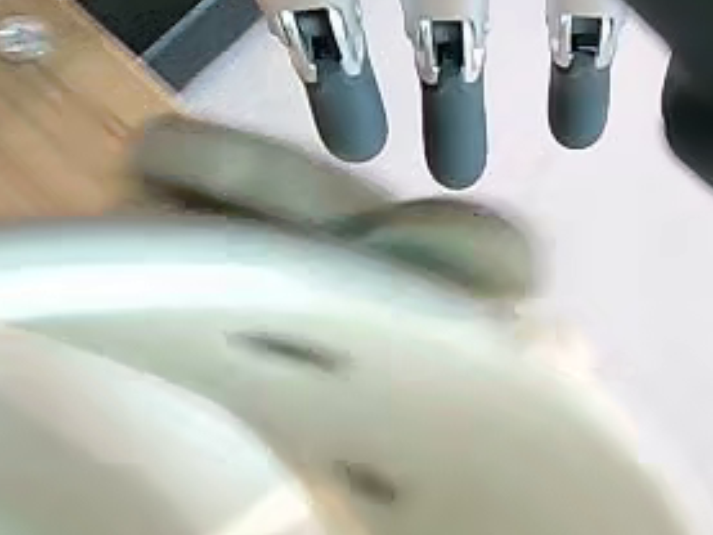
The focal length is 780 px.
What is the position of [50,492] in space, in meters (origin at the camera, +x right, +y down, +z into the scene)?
(-0.035, 0.027, 0.099)

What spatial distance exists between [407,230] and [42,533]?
0.056m

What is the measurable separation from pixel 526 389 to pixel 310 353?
0.023m

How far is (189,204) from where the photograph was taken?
11.6 centimetres

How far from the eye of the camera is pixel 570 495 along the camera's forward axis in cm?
7.5

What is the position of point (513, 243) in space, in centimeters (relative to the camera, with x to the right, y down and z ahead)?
(2.0, -0.3, 9.4)

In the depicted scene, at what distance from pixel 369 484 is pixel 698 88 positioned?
5.6 cm

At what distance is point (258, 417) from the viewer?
8.7 cm

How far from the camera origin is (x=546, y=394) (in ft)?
0.248

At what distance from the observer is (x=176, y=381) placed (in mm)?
91

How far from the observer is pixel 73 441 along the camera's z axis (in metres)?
0.099

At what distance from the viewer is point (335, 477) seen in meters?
0.090

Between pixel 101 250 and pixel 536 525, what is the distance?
0.162ft

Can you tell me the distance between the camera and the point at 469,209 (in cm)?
9.6

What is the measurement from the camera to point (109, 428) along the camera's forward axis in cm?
9.9

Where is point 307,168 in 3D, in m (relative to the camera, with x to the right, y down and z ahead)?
(-0.006, -0.014, 0.113)

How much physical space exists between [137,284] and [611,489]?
0.047 meters
